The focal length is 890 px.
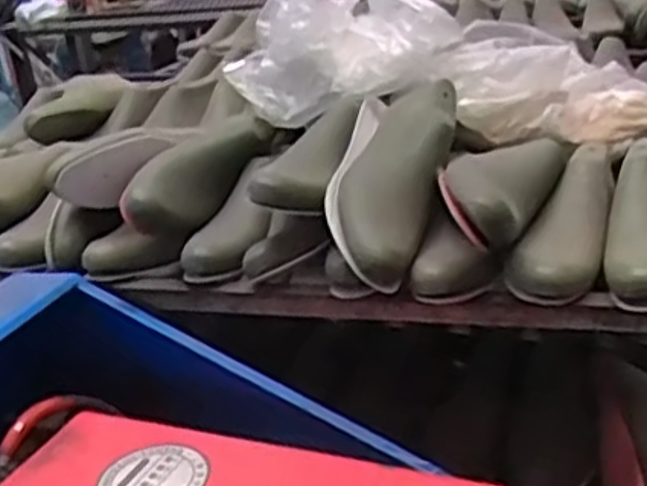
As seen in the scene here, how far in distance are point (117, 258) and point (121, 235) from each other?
0.092ft

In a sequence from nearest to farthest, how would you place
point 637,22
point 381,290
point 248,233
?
1. point 381,290
2. point 248,233
3. point 637,22

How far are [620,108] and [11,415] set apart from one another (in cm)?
77.4

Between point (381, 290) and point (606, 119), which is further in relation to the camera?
point (606, 119)

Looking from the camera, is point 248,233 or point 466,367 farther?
point 466,367

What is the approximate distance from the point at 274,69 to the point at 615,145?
0.404m

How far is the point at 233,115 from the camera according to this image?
1385 millimetres

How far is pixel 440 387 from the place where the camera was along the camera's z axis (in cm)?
132.4

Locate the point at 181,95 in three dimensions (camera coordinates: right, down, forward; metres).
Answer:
(-0.230, -0.240, 1.429)

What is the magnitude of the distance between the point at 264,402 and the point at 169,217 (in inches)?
9.08

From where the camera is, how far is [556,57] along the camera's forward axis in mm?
1067

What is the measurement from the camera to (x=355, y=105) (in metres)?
1.019

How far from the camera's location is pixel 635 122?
105.5 centimetres

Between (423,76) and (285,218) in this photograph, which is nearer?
(285,218)

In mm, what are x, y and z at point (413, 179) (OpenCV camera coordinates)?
(88, -63, 882)

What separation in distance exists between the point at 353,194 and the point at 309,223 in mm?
54

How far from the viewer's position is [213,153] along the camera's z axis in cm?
99.3

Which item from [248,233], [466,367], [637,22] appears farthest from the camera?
[637,22]

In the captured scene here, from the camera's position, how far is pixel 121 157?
1017mm

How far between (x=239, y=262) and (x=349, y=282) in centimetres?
15.5

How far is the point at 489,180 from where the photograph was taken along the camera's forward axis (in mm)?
854

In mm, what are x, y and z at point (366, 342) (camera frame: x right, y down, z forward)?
(61, 142, 1276)

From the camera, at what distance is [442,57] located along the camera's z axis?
1050 mm
